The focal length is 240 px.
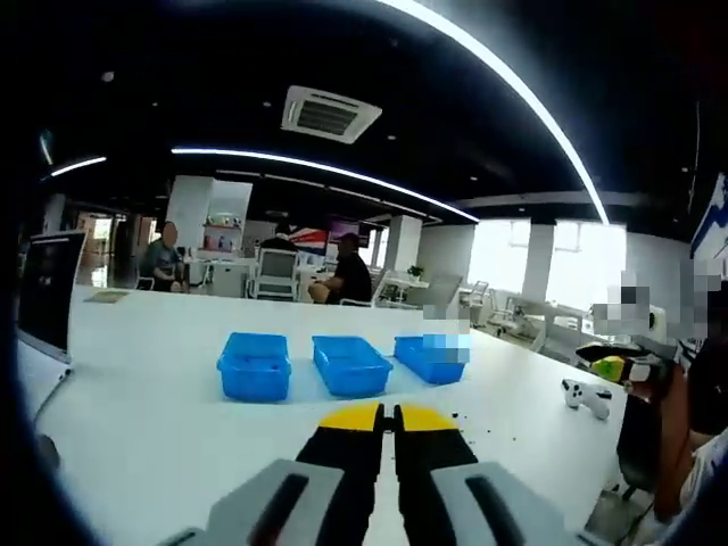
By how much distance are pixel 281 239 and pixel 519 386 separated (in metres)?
2.649

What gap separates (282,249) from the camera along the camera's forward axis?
248.0 cm

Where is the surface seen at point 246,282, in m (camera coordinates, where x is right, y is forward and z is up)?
(-1.748, 2.743, 0.177)

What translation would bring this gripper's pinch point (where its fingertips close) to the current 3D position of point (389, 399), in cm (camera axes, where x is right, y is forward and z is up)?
(1.7, 28.0, -13.6)

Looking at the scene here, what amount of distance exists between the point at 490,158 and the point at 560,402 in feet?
10.781

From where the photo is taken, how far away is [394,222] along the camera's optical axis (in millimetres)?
5824

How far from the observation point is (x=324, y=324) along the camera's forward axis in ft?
2.668

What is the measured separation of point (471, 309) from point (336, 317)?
4.233m

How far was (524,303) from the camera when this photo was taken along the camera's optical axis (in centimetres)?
425.0

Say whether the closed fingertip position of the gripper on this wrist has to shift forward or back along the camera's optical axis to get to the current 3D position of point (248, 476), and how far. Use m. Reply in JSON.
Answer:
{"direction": "forward", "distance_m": 0.049}

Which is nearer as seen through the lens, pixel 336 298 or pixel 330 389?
pixel 330 389

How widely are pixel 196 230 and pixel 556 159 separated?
5.582m

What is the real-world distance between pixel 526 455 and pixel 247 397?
44.1cm

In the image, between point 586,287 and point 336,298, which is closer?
point 336,298

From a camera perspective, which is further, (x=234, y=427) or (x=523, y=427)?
(x=523, y=427)

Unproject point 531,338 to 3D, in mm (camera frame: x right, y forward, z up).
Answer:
(2816, 3826, -789)

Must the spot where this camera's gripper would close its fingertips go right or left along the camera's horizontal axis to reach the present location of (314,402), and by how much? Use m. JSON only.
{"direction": "left", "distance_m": 0.108}

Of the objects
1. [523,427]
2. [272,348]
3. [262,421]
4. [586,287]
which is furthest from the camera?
[586,287]

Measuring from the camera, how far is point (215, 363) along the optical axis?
38.4cm

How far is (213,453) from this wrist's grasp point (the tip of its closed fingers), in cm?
24.2

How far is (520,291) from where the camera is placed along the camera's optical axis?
4411mm

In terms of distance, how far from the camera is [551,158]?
2113 millimetres

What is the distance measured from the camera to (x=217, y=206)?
307.8 centimetres

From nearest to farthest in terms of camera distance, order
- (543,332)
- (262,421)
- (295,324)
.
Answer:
(262,421)
(295,324)
(543,332)

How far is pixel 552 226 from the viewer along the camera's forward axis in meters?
3.874

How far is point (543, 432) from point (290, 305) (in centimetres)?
100.6

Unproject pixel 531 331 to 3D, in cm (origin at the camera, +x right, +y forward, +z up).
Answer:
(281.0, 383.3, -66.0)
